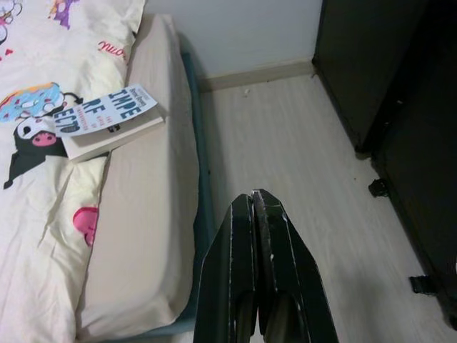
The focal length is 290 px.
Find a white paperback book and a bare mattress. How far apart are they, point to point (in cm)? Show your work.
White paperback book: pixel (93, 128), depth: about 57.0 cm
Bare mattress: pixel (138, 282), depth: about 47.0 cm
Difference in the image plane: about 29.1 cm
Depth difference = 57.0 - 47.0 = 10.0 cm
Straight-line distance = sqrt(difference in the image plane^2 + depth difference^2) = sqrt(29.1^2 + 10.0^2) = 30.8 cm
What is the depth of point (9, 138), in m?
0.58
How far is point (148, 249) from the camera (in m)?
0.49
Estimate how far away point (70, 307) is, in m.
0.44
